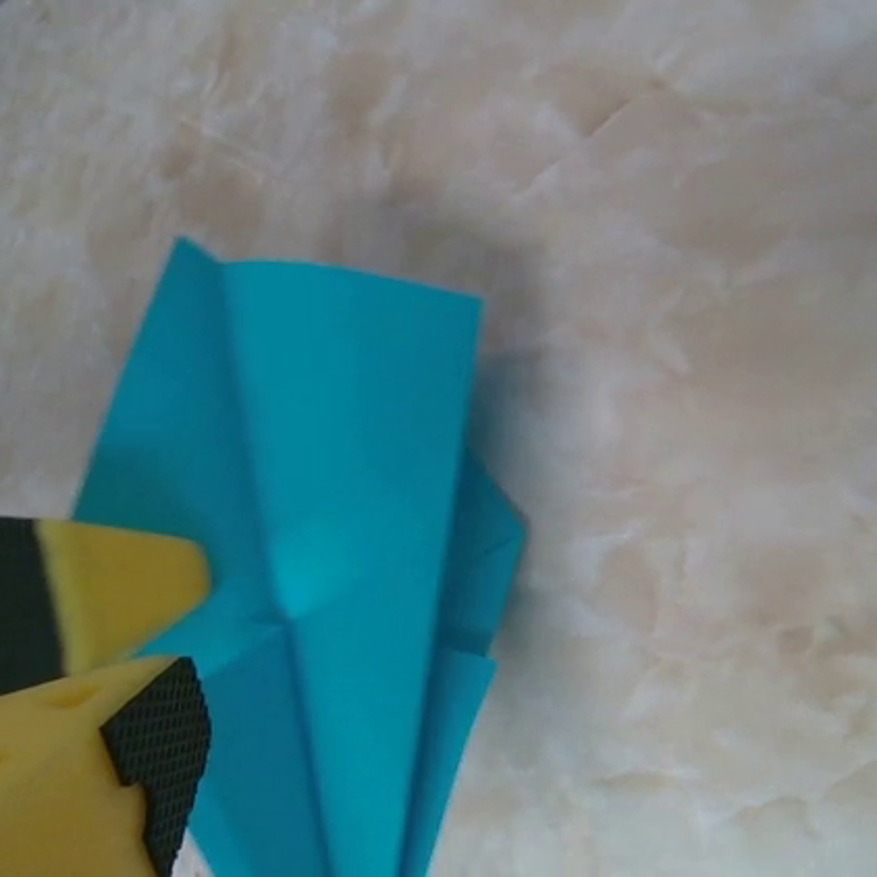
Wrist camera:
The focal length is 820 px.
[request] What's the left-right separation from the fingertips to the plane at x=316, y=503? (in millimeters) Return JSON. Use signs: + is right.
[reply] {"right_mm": -59}
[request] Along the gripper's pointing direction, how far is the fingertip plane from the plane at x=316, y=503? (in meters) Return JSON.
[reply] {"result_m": 0.109}
